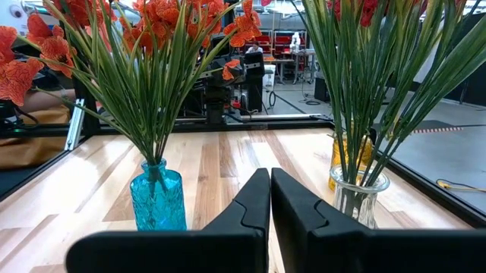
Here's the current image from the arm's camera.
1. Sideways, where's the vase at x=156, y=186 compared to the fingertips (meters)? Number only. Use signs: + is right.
-0.119
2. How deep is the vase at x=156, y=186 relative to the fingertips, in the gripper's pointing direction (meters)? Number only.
0.156
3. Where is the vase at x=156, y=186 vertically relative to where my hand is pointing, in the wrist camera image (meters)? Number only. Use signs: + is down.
0.099
